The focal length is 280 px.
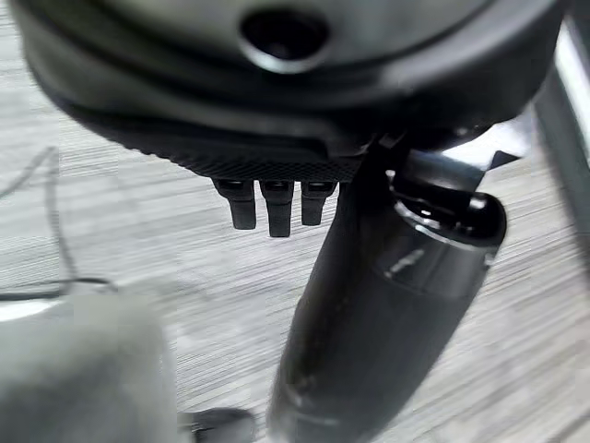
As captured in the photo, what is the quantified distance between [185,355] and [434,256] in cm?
56.9

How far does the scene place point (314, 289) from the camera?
3.07 inches

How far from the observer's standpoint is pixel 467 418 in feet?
2.17

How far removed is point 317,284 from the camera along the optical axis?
77 mm

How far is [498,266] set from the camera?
75.1 cm

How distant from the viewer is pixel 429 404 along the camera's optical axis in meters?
0.64

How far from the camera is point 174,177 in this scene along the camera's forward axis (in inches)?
22.03

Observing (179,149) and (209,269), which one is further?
(209,269)

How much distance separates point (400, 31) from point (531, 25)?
0.02 metres

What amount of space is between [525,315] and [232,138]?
95.2 centimetres

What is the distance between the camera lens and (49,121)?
0.52 meters

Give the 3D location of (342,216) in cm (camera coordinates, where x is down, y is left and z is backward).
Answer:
(-0.4, -0.8, -6.8)

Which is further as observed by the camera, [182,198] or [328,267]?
[182,198]

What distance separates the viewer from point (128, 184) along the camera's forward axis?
0.54m

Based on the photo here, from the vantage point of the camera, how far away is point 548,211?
836 millimetres

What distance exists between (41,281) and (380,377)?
2.020 ft

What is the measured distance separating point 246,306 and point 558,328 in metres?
0.86

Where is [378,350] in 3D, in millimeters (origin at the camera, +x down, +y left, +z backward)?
(28, -17, -66)

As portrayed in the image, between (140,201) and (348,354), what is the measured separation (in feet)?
1.89

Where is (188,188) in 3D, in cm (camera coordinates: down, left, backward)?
(-8.7, 23.9, -56.4)

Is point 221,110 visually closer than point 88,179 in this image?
Yes
